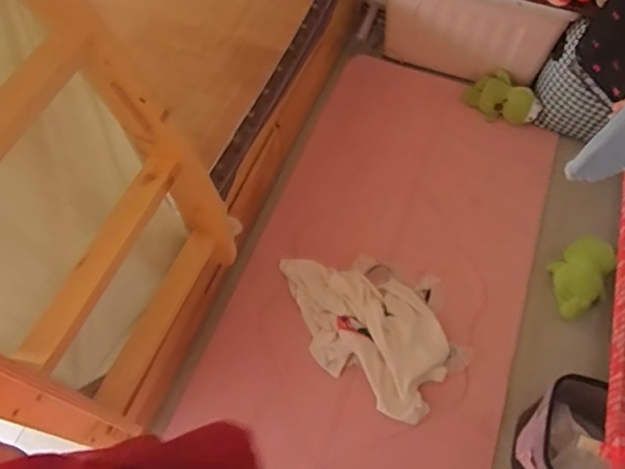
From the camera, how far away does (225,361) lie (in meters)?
1.371

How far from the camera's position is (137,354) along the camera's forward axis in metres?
1.018

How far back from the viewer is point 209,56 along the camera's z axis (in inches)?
56.99

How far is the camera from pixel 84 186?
2.904 ft

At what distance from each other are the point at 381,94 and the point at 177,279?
106.9 centimetres

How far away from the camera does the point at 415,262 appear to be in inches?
59.34

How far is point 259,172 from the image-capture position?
1.464 metres

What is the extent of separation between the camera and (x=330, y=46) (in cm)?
175.3

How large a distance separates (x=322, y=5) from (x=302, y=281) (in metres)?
0.842

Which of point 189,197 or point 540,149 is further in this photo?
point 540,149

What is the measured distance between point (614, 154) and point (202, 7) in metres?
1.221

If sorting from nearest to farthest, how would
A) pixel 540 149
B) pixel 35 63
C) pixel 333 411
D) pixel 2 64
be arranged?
pixel 35 63 → pixel 2 64 → pixel 333 411 → pixel 540 149

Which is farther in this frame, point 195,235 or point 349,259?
point 349,259

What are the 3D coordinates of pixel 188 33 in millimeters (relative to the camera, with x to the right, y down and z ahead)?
(-360, -584, 1473)

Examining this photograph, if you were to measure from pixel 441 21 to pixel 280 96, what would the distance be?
0.635 m

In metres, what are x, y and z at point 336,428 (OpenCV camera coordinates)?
(0.060, 0.487, 1.304)

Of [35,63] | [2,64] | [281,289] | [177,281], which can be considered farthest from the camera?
[281,289]

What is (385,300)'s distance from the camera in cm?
141.5

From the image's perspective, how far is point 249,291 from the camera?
143.8cm

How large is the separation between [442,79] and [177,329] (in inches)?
49.58

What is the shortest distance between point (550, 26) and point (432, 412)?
116.1 cm

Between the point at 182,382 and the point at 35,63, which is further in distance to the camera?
the point at 182,382

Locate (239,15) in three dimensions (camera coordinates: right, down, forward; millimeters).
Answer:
(-224, -668, 1551)
